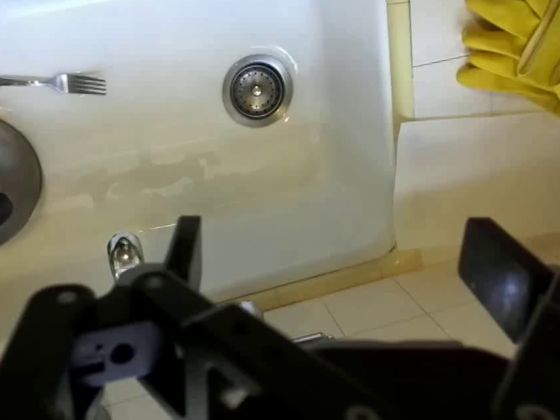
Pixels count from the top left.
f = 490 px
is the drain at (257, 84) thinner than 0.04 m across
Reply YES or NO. NO
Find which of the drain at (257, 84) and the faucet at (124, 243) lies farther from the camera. The drain
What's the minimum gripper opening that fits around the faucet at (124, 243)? ~0.027 m
